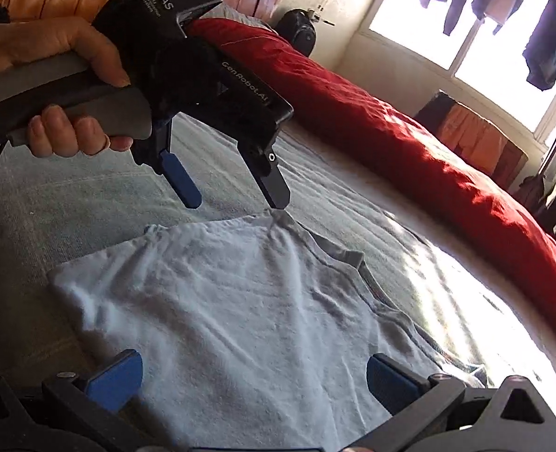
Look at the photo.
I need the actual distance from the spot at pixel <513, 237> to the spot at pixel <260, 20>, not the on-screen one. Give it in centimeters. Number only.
146
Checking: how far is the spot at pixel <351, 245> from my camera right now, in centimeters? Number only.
42
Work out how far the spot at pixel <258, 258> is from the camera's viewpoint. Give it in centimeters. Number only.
30
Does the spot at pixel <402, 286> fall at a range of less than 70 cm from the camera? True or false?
True.
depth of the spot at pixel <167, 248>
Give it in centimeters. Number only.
25
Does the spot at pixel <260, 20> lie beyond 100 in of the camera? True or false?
False.
